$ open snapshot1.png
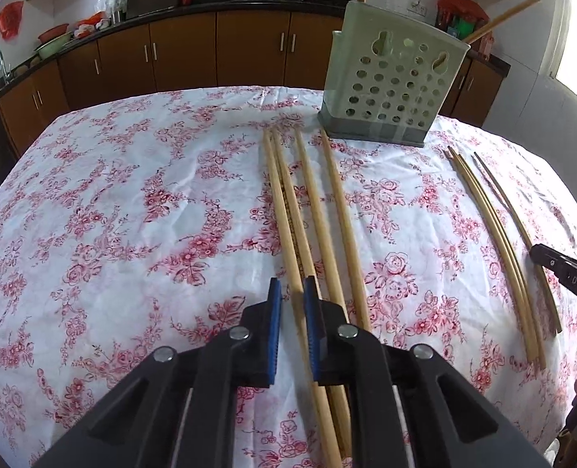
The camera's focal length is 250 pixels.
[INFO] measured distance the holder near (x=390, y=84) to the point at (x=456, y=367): 24 centimetres
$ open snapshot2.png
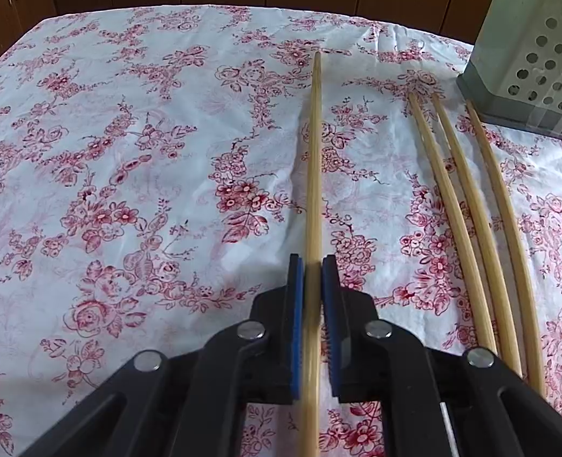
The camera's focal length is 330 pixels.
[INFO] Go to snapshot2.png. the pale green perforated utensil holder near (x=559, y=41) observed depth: 13 centimetres
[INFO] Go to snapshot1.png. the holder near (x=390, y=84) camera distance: 19 centimetres
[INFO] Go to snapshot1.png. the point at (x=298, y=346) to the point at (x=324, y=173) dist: 14 centimetres
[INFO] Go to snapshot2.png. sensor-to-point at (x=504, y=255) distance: 14 centimetres
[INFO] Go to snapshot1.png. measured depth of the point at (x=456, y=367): 11 centimetres
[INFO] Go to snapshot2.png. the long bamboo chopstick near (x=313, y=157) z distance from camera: 16 centimetres
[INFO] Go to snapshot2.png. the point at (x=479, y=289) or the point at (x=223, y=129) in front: the point at (x=479, y=289)
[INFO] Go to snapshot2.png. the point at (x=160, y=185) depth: 15 centimetres
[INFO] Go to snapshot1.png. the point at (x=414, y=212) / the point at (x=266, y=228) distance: 12 centimetres
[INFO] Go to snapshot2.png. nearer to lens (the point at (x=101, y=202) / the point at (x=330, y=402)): the point at (x=330, y=402)
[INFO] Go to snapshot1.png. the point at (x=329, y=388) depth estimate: 10 centimetres
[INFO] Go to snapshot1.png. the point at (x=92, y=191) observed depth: 17 centimetres
